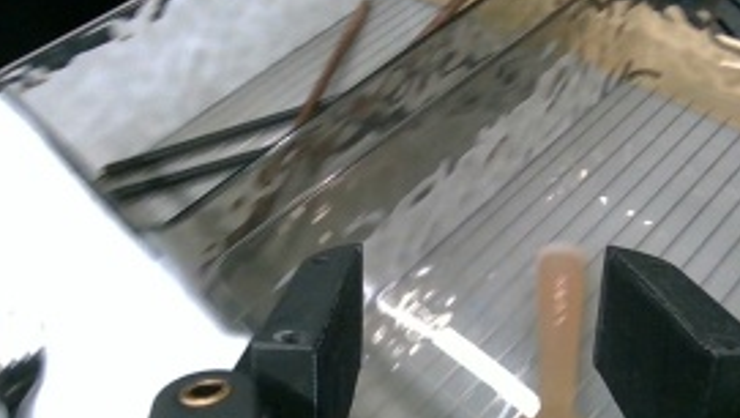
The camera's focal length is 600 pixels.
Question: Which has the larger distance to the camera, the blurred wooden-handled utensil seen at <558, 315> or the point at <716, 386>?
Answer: The blurred wooden-handled utensil seen at <558, 315>.

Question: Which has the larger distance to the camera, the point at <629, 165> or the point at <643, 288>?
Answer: The point at <629, 165>.

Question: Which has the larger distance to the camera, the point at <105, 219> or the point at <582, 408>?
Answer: The point at <105, 219>.

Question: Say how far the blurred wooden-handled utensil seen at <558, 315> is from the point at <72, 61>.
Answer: 26.3cm.

